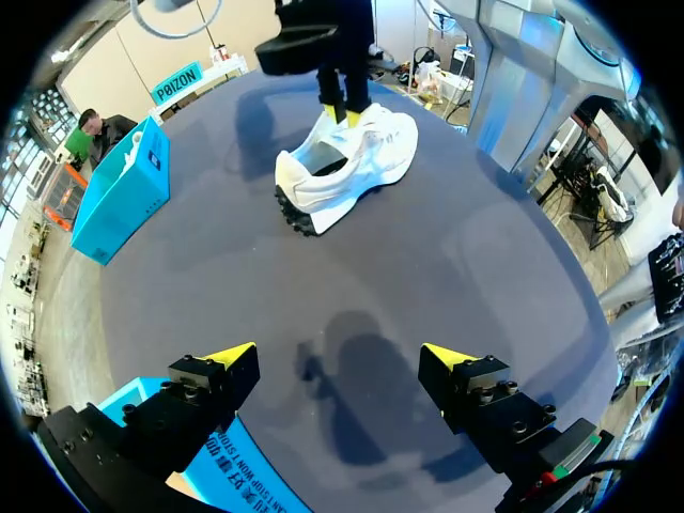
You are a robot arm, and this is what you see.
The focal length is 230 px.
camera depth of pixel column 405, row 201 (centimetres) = 34
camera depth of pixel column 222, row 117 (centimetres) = 52
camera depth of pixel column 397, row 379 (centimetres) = 24
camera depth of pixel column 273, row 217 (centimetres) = 35
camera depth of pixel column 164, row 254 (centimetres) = 35
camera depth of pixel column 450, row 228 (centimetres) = 31
